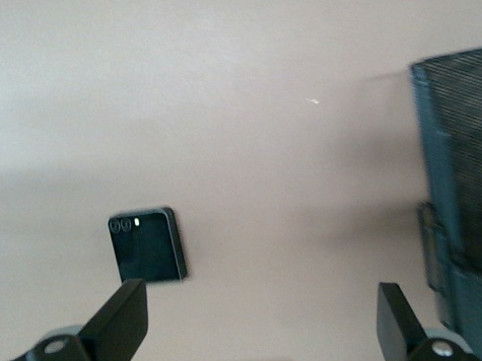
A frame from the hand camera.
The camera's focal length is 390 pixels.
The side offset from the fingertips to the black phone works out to 145mm to the left.
